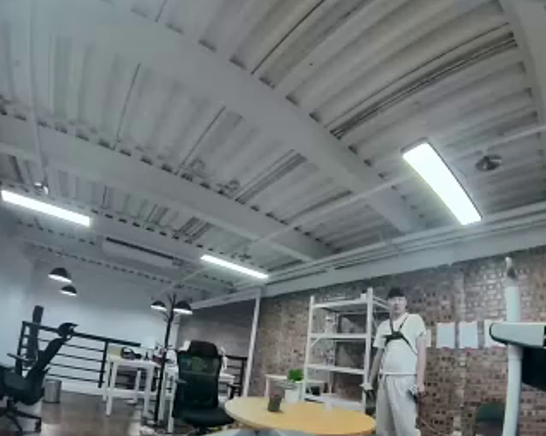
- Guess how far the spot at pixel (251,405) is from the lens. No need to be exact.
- 1.6 meters.
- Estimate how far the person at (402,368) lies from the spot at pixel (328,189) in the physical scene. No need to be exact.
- 2.4 meters.
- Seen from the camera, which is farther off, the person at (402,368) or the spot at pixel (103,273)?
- The spot at pixel (103,273).
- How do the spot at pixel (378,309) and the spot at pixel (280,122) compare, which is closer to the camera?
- The spot at pixel (280,122).
